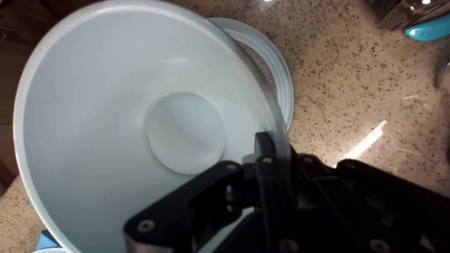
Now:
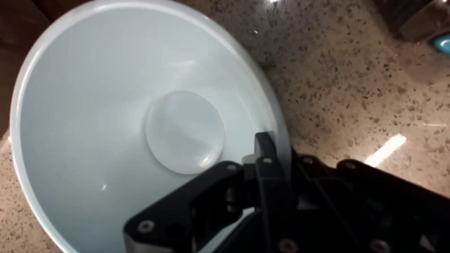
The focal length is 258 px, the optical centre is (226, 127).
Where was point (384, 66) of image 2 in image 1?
[371, 48]
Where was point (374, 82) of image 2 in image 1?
[364, 60]
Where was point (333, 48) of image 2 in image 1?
[335, 36]
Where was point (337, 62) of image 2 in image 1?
[338, 46]
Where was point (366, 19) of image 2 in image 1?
[358, 15]
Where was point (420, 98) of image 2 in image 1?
[396, 70]
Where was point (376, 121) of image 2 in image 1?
[366, 88]
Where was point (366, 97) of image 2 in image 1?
[359, 71]
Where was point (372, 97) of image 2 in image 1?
[363, 70]
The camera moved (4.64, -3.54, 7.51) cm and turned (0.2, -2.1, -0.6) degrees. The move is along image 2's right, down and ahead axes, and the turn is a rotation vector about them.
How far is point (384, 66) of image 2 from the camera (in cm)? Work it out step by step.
In image 1: (371, 48)
Lens distortion: small
With the camera's turn undone = (371, 48) rotated by (-0.2, 2.1, 0.6) degrees = (384, 49)
Parallax in y = 49 - 66 = -17 px
Pixels from centre = 49 - 127 = -78 px
Depth = (focal length * move down - pixels from centre * move ahead) / parallax = (258 * (-3.54) - (-78) * 7.51) / (-17) = (-913.32 - (-585.78)) / (-17) = -327.54 / (-17) = 19.3 cm
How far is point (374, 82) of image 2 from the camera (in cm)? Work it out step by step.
In image 1: (364, 60)
Lens distortion: small
With the camera's turn undone = (364, 60) rotated by (-0.2, 2.1, 0.6) degrees = (377, 61)
Parallax in y = 61 - 82 = -21 px
Pixels from centre = 61 - 127 = -66 px
Depth = (focal length * move down - pixels from centre * move ahead) / parallax = (258 * (-3.54) - (-66) * 7.51) / (-21) = (-913.32 - (-495.66)) / (-21) = -417.66 / (-21) = 19.9 cm
